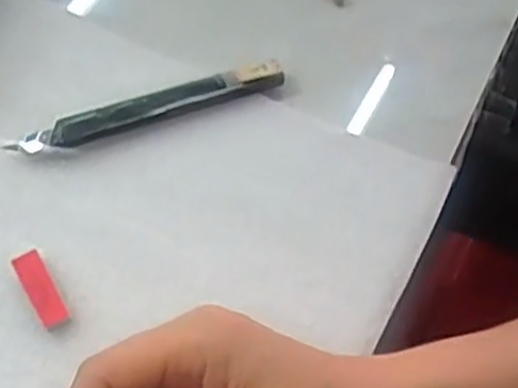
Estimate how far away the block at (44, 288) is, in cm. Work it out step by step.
Edges: (22, 252), (60, 326)
Real size ≈ 3.5 cm
Size in the image = √((60 − 22)² + (326 − 252)²) = 83 px
Focal length ≈ 790 px
Distance from the camera = focal length × real size / size in the image = 790 × 3.5 / 83 = 33.3 cm
